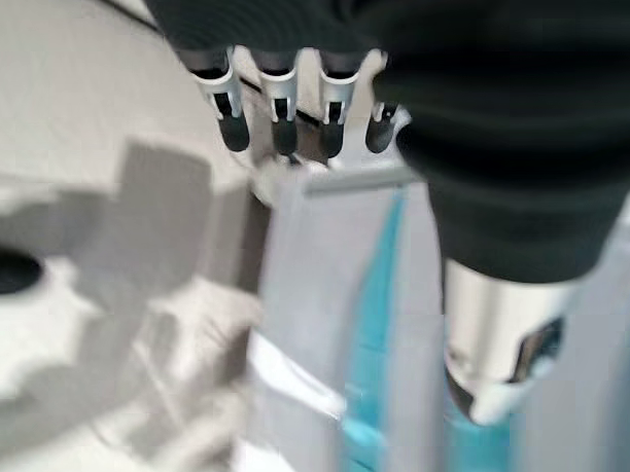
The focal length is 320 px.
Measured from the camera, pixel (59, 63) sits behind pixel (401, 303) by 0.18 m.
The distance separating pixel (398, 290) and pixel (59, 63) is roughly 0.59 m.
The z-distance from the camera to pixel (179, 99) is 0.58 m.
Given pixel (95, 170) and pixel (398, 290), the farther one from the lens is pixel (95, 170).
